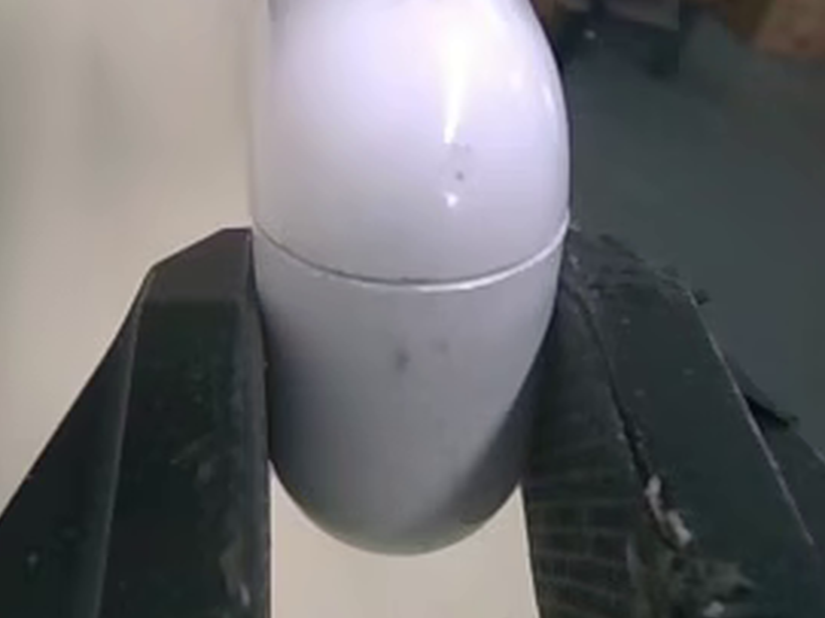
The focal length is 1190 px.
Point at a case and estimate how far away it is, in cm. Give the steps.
Position in the image: (412, 229)
Endpoints: (251, 199), (567, 199)
Span in the image = 567 - 251 = 316 px
Actual span ≈ 2.0 cm
Distance from the camera = focal length * actual span / span in the image = 1190 * 2.0 / 316 = 7.5 cm
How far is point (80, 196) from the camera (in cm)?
28.1
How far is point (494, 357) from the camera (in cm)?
7.3
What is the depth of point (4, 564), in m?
0.063
